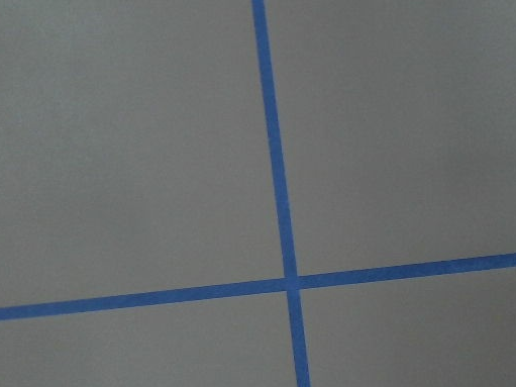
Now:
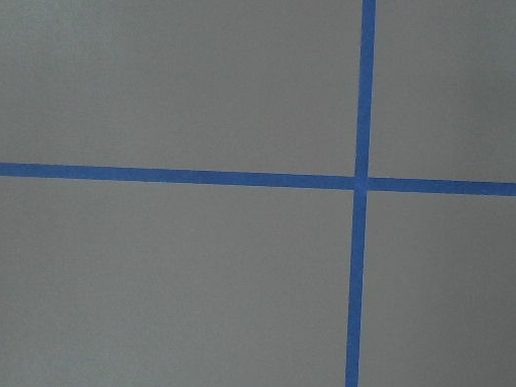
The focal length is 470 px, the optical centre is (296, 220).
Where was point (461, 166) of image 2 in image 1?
[390, 251]
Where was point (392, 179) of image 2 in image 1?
[323, 274]
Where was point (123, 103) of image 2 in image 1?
[56, 240]
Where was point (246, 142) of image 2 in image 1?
[176, 260]
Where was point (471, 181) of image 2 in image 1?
[402, 264]
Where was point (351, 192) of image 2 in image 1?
[284, 293]
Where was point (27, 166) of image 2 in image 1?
out of view
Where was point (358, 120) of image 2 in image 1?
[281, 222]
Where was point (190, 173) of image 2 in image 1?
[125, 297]
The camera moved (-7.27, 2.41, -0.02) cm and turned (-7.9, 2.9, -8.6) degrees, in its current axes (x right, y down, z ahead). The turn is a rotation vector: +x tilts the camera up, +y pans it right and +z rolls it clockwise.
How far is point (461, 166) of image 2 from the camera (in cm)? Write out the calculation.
Same point in image 1: (390, 251)
Lens distortion: small
Without the rotation = (390, 251) rotated by (7.9, -2.9, 8.6) degrees = (365, 198)
Parallax in x = 365 - 461 = -96 px
Pixels from centre = 365 - 296 = 69 px
Depth = (focal length * move right - pixels from centre * move ahead) / parallax = (470 * (-7.27) - 69 * (-0.02)) / (-96) = (-3416.9 - (-1.38)) / (-96) = -3415.52 / (-96) = 35.6 cm
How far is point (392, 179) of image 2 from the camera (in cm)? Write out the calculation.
Same point in image 1: (323, 274)
Lens distortion: small
Without the rotation = (323, 274) rotated by (7.9, -2.9, 8.6) degrees = (296, 211)
Parallax in x = 296 - 392 = -96 px
Pixels from centre = 296 - 296 = 0 px
Depth = (focal length * move right - pixels from centre * move ahead) / parallax = (470 * (-7.27) - 0 * (-0.02)) / (-96) = (-3416.9 - 0) / (-96) = -3416.9 / (-96) = 35.6 cm
